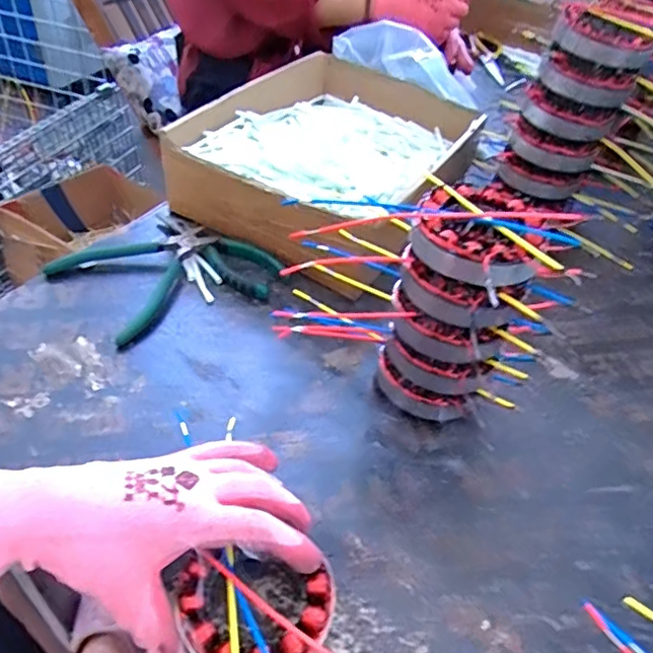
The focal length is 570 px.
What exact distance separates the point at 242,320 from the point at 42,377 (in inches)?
6.57

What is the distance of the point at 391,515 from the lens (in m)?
0.396

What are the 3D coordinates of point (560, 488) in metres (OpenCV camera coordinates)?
(0.173, 0.120, 0.424)

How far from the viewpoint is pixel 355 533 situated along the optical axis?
382 mm

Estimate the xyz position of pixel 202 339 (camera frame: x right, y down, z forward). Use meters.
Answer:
(-0.106, 0.011, 0.489)

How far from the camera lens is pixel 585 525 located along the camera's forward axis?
405mm

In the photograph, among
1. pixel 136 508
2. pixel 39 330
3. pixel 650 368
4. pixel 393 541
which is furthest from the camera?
pixel 650 368

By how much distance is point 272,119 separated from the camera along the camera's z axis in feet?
2.214

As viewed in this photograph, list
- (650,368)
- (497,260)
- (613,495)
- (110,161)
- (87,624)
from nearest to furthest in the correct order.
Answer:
(497,260) < (613,495) < (650,368) < (87,624) < (110,161)

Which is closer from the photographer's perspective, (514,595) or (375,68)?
(514,595)

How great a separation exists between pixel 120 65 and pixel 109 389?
2.684 ft

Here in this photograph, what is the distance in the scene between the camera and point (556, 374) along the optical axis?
20.21 inches

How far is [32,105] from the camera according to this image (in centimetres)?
135.4

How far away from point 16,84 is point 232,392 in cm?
126.3

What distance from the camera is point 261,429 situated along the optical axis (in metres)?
0.428

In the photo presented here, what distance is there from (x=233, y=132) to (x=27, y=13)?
989 millimetres

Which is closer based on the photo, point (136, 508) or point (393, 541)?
point (136, 508)

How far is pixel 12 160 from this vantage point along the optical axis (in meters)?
1.092

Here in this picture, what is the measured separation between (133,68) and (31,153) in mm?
276

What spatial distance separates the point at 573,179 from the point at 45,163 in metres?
1.030

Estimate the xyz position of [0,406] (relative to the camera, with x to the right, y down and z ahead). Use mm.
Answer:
(-239, 58, 419)

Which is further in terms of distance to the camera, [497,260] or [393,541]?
[393,541]

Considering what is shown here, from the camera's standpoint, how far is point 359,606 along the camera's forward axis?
13.75 inches
